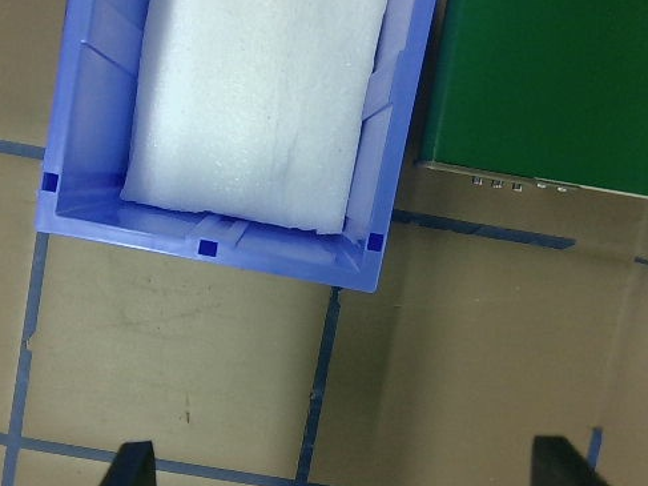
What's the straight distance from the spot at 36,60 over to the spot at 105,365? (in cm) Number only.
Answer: 25
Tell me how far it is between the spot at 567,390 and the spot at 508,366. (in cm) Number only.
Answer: 5
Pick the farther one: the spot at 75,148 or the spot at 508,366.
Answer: spot at 508,366
